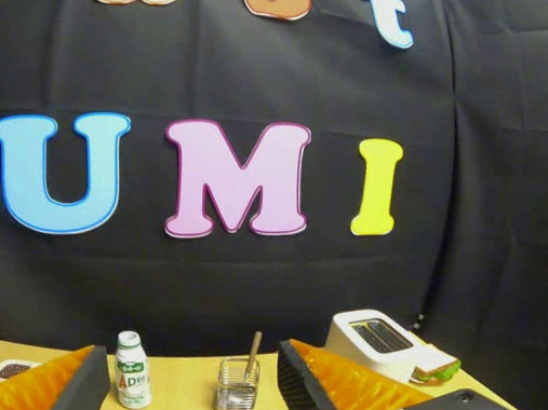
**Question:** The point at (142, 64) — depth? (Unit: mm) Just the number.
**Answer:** 688

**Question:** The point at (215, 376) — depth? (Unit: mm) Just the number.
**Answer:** 671

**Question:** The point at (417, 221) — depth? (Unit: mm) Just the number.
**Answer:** 1033

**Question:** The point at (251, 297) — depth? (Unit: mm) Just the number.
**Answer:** 866

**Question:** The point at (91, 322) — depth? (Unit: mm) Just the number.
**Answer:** 721

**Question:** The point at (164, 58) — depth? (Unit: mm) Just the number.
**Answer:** 708

